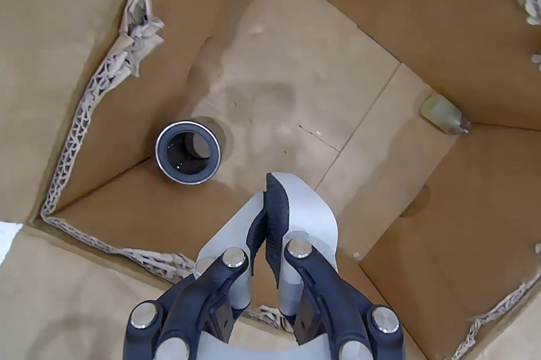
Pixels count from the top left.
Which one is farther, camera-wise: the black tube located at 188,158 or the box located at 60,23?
the black tube
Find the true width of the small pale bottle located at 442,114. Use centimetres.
2.8 centimetres
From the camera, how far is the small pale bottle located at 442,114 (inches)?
10.0 inches
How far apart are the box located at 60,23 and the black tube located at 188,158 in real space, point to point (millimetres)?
143 millimetres
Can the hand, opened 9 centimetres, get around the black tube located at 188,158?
yes
